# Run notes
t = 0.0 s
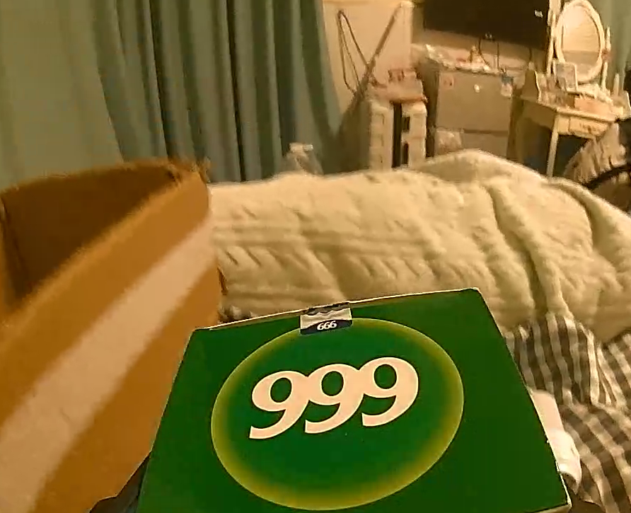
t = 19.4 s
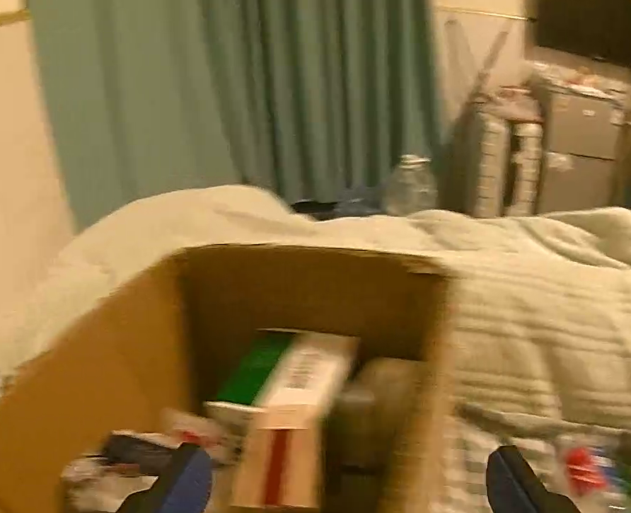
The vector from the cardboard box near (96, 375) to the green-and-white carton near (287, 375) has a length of 5 inches.
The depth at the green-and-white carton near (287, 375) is 11 inches.
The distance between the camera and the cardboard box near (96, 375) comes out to 10 inches.
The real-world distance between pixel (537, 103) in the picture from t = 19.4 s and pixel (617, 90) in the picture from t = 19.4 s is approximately 24 inches.
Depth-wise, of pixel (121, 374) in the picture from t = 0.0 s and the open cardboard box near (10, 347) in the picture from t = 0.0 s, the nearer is the open cardboard box near (10, 347) in the picture from t = 0.0 s.
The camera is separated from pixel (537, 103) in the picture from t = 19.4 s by 68 inches.
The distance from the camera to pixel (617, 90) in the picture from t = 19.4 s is 70 inches.
